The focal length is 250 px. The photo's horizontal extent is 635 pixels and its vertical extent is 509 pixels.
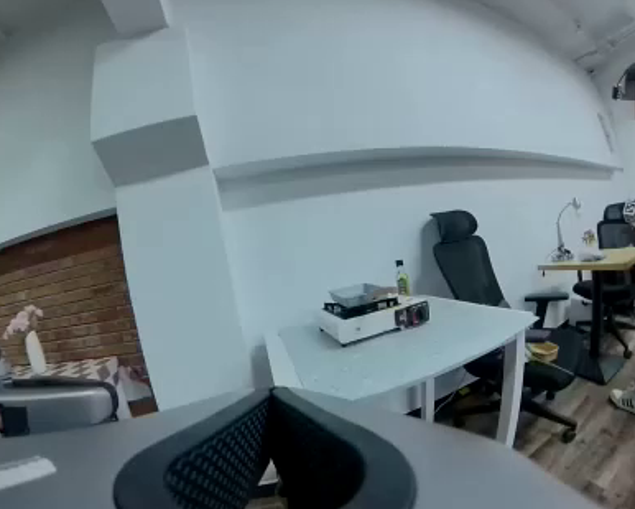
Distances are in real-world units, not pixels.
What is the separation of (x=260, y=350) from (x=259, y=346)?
1.8 cm

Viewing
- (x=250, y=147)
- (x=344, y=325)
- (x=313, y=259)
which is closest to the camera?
(x=344, y=325)

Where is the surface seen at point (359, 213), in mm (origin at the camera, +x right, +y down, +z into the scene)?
(212, -207, 1259)

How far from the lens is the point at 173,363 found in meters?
0.804

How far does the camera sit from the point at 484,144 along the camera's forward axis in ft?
4.454

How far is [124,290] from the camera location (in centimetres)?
93.7

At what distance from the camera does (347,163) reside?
126.0 centimetres

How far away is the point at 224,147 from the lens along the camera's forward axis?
0.939 m

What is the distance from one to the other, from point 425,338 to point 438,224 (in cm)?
77.2

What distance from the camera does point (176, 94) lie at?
733 millimetres

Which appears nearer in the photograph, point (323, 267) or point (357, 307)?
point (357, 307)

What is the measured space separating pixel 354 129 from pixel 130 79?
97.2 centimetres

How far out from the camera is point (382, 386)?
0.485 m

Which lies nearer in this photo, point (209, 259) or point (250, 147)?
point (209, 259)

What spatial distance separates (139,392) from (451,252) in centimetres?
170.7

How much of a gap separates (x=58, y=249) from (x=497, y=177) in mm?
2722

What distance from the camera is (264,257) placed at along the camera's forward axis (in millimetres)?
1110

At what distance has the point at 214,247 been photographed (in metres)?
0.879

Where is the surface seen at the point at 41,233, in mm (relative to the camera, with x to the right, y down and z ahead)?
(-1307, -132, 761)

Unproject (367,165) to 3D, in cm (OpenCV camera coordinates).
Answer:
(27.0, -46.6, 129.3)

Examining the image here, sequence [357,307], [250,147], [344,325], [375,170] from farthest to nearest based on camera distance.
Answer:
[375,170] → [250,147] → [357,307] → [344,325]

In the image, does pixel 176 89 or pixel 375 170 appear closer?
pixel 176 89

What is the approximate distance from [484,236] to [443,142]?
0.650 metres
